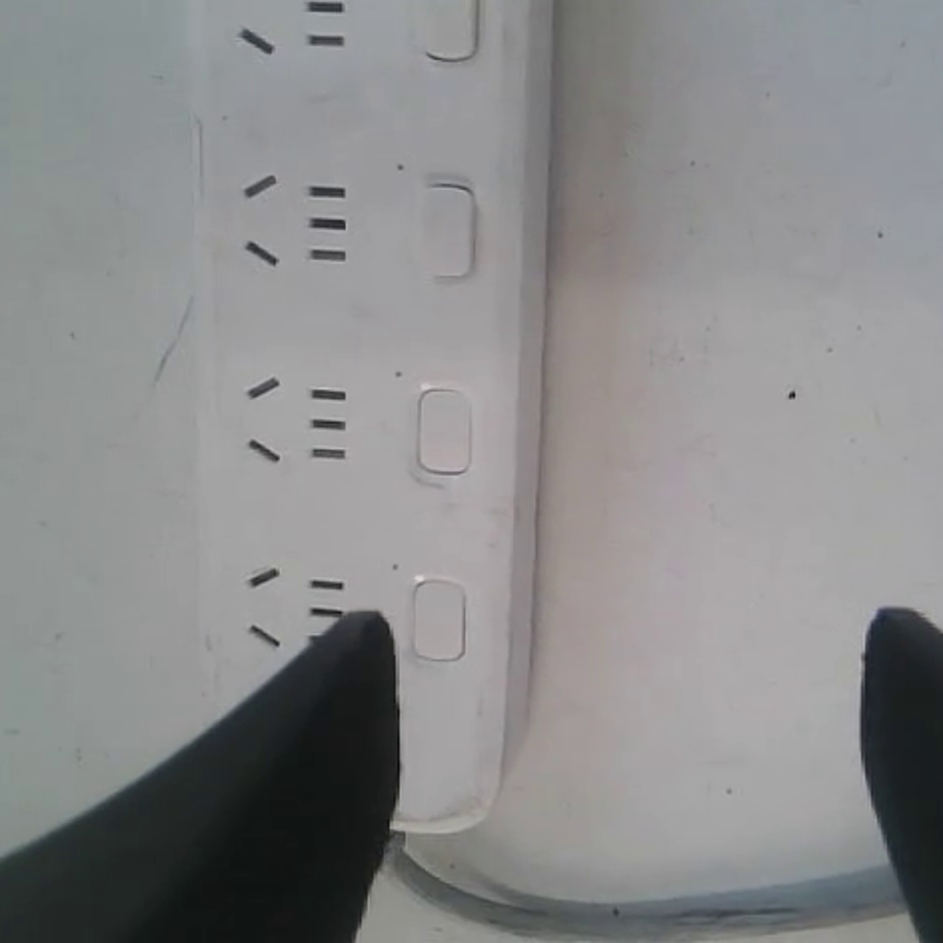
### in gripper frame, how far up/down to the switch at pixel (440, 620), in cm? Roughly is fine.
down by 5 centimetres

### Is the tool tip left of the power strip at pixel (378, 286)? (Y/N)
N

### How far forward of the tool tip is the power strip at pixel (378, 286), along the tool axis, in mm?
approximately 107 millimetres

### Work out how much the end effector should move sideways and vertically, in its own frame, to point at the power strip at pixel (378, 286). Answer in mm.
left by 52 millimetres / up by 24 millimetres

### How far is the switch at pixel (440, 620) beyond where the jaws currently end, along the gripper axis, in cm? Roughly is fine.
approximately 9 centimetres

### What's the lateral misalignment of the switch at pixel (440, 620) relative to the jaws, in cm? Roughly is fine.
left by 4 centimetres

